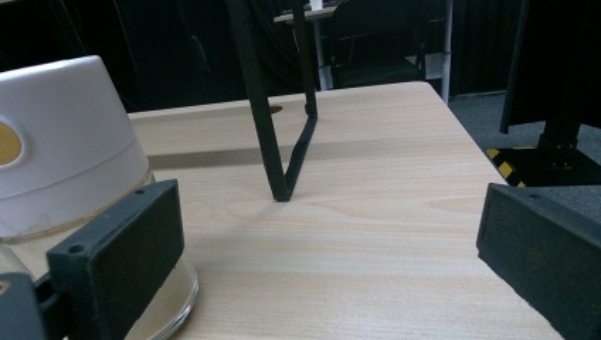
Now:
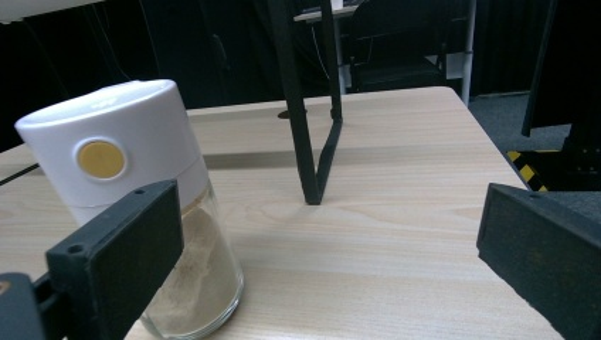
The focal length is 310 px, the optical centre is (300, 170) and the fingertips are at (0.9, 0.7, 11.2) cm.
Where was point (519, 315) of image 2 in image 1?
[495, 311]
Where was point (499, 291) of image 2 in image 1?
[474, 286]
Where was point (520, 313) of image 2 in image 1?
[497, 309]
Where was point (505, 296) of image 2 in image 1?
[480, 291]
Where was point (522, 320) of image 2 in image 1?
[498, 317]
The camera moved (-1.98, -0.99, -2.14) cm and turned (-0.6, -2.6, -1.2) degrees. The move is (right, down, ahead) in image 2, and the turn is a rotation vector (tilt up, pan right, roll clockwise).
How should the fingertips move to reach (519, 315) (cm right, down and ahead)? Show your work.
In image 1: (495, 311)
Lens distortion: small
Corrected for the turn = (495, 311) rotated by (0.6, 2.6, 1.2) degrees = (511, 316)
Parallax in x = 511 − 519 = -8 px, too small to triangulate
Depth ≈ 20.3 cm
Right of the camera ≈ 14.5 cm
Down from the camera ≈ 9.6 cm
From the fingertips = (right, down, depth) − fingertips = (14.5, 9.6, 20.3) − (0.9, 0.7, 11.2) = (13.6, 8.9, 9.1) cm
If I closed now, would that point be between the fingertips? no
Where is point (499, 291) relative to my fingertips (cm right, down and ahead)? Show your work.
In image 1: (474, 286)
Lens distortion: small
Corrected for the turn = (474, 286) rotated by (0.6, 2.6, 1.2) degrees = (490, 289)
Parallax in x = 490 − 499 = -9 px, too small to triangulate
Depth ≈ 22.1 cm
Right of the camera ≈ 14.4 cm
Down from the camera ≈ 8.7 cm
From the fingertips = (right, down, depth) − fingertips = (14.4, 8.7, 22.1) − (0.9, 0.7, 11.2) = (13.5, 8.0, 10.9) cm
If I closed now, would that point be between the fingertips? no
